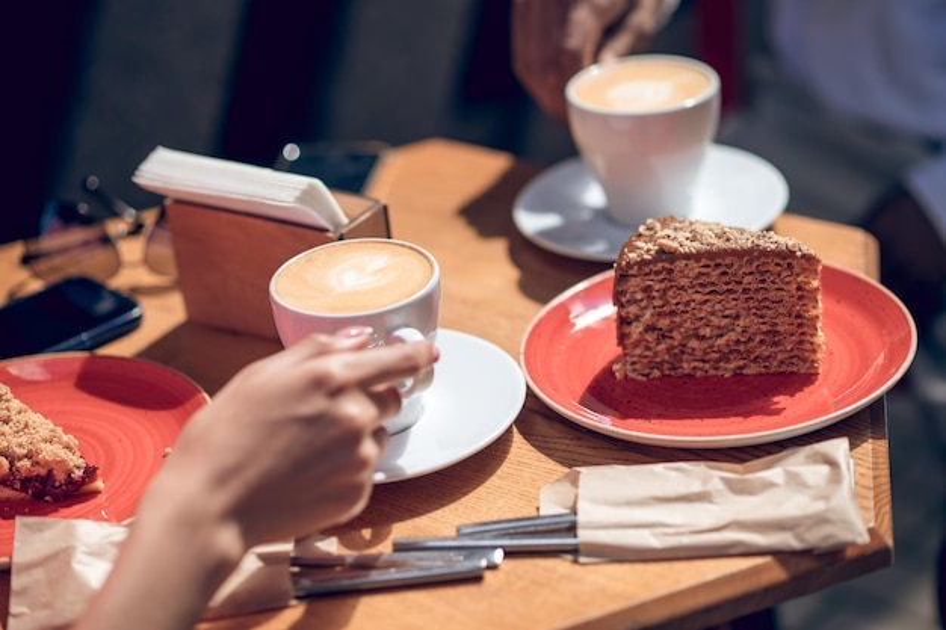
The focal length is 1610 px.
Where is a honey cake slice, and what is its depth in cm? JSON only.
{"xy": [715, 302], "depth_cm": 85.4}
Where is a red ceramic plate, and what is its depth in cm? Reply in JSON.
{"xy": [717, 401], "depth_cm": 84.1}
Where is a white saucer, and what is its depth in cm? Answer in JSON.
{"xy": [603, 239], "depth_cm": 101.6}
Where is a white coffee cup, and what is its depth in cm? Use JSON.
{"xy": [363, 301], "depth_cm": 79.6}
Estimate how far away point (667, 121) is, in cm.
98.3
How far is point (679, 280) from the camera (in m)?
0.848
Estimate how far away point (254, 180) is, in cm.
89.6
